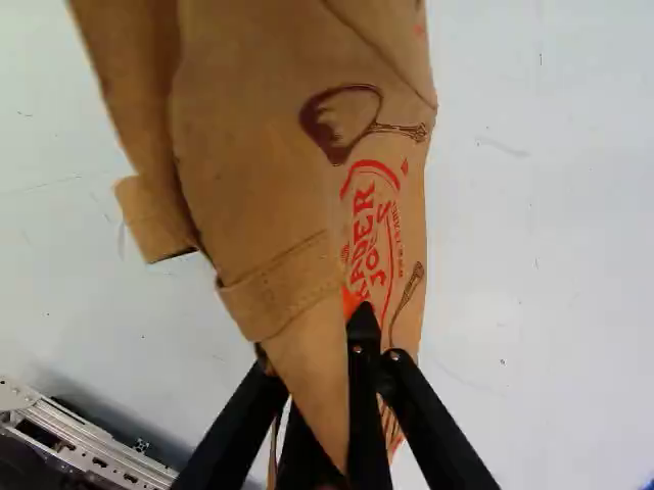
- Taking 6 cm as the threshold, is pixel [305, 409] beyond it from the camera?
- yep
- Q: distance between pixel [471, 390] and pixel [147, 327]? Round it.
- 59 cm
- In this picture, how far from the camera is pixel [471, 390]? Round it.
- 48 cm
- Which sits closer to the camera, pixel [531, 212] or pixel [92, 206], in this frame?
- pixel [92, 206]
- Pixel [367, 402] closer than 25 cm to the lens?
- yep
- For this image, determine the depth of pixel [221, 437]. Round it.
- 9 cm
